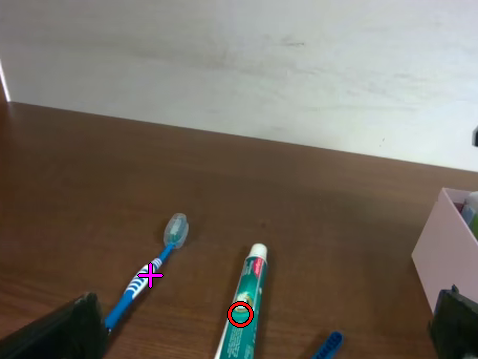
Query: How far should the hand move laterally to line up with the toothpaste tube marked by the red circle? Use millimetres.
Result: left 25
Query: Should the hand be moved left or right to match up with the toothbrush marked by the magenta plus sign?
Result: left
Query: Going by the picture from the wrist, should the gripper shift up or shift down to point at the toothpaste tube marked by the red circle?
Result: down
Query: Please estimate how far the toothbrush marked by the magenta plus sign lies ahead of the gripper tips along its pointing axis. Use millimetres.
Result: 168
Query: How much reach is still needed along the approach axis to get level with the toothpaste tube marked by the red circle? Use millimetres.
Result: 131
